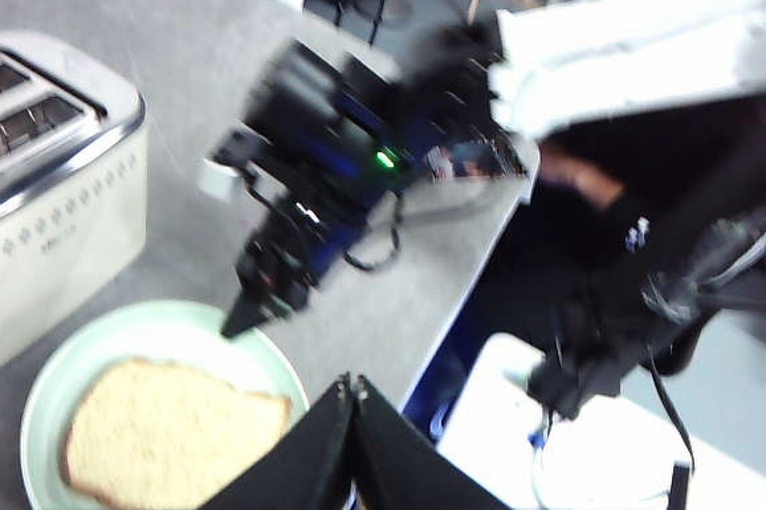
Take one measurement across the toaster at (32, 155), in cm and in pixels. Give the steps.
Real size ≈ 25.4 cm
Edge pixels: (32, 32), (32, 342)
Apparent size = 342 − 32 = 310 px
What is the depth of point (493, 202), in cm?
81.0
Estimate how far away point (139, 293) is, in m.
0.582
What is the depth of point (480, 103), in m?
0.347
